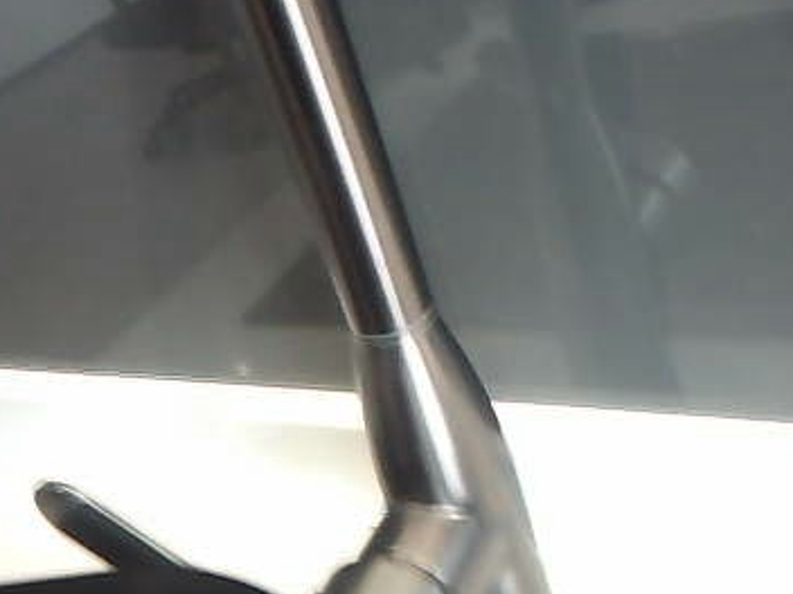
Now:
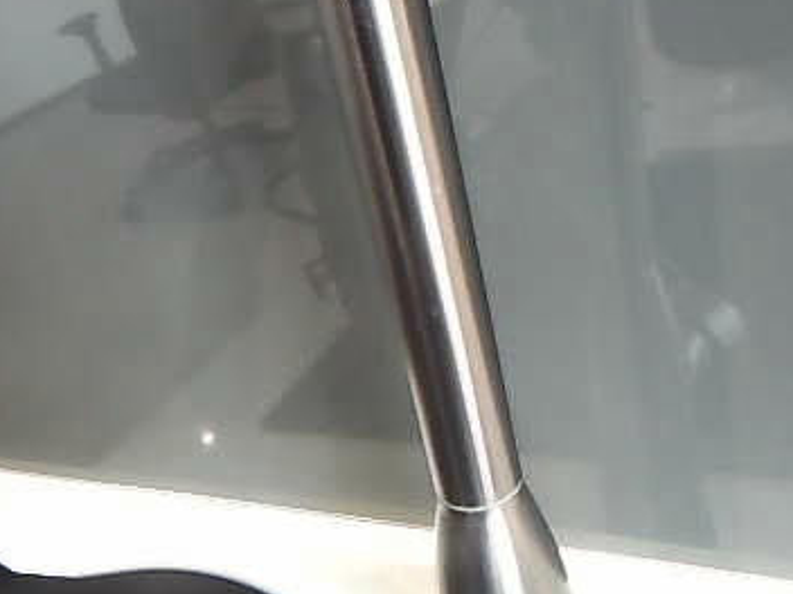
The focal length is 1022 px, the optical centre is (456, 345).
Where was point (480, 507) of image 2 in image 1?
[391, 336]
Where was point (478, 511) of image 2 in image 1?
[391, 343]
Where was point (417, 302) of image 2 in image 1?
[305, 129]
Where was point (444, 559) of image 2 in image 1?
[367, 396]
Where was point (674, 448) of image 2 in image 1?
[615, 294]
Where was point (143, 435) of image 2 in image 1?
[117, 322]
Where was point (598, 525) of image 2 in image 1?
[551, 380]
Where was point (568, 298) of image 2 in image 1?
[496, 143]
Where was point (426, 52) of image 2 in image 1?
out of view
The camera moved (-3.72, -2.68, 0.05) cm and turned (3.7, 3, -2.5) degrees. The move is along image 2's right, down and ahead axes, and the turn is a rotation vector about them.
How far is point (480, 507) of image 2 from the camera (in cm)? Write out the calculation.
Match in image 1: (391, 336)
Lens distortion: small
With the camera's turn undone = (391, 336) rotated by (-3.7, -3, 2.5) degrees = (336, 398)
Disparity in x = 336 - 480 = -144 px
Pixels from centre = 336 - 456 = -120 px
Depth = (focal length * move right - pixels from centre * move ahead) / disparity = (1022 * (-3.72) - (-120) * 0.05) / (-144) = (-3801.84 - (-6)) / (-144) = -3795.84 / (-144) = 26.4 cm
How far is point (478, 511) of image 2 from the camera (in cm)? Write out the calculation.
Match in image 1: (391, 343)
Lens distortion: small
With the camera's turn undone = (391, 343) rotated by (-3.7, -3, 2.5) degrees = (336, 405)
Disparity in x = 336 - 478 = -142 px
Pixels from centre = 336 - 456 = -120 px
Depth = (focal length * move right - pixels from centre * move ahead) / disparity = (1022 * (-3.72) - (-120) * 0.05) / (-142) = (-3801.84 - (-6)) / (-142) = -3795.84 / (-142) = 26.7 cm
